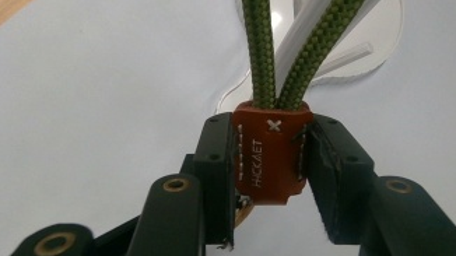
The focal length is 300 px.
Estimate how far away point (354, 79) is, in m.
0.29
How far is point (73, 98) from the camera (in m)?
0.23
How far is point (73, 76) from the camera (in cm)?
23.6
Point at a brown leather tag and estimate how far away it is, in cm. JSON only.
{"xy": [270, 129], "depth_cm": 9.9}
